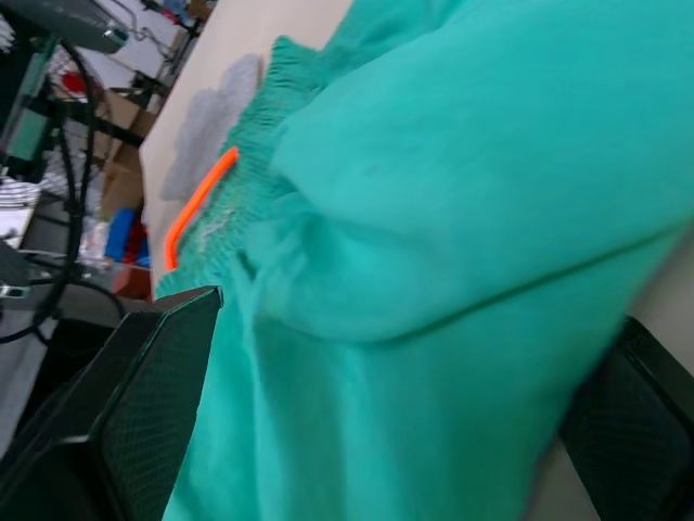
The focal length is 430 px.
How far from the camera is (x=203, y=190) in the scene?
0.756 ft

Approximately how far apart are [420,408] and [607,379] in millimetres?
33

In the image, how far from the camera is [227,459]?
121mm

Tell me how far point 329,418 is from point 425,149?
2.58 inches

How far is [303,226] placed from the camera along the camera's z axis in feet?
0.406

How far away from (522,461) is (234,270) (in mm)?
114

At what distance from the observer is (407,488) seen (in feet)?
0.272

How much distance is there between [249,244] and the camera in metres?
0.160

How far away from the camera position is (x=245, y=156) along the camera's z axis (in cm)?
19.7

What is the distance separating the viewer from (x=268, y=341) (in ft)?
0.371

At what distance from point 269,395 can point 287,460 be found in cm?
1.6

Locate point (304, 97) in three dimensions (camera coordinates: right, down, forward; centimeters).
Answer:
(-1.8, -7.3, 18.8)

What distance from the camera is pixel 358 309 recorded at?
0.325 feet

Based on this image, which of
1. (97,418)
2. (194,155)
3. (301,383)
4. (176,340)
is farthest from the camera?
(194,155)

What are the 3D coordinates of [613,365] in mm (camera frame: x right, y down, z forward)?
(46, 18, 71)

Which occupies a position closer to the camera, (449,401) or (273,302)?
(449,401)

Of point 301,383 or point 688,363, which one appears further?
point 301,383

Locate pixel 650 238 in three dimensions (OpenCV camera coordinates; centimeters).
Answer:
(5.1, -0.4, 7.0)

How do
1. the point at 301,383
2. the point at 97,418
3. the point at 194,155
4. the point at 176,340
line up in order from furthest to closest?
the point at 194,155
the point at 301,383
the point at 176,340
the point at 97,418

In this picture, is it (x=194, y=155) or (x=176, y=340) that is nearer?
(x=176, y=340)

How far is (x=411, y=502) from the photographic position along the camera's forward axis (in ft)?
0.269
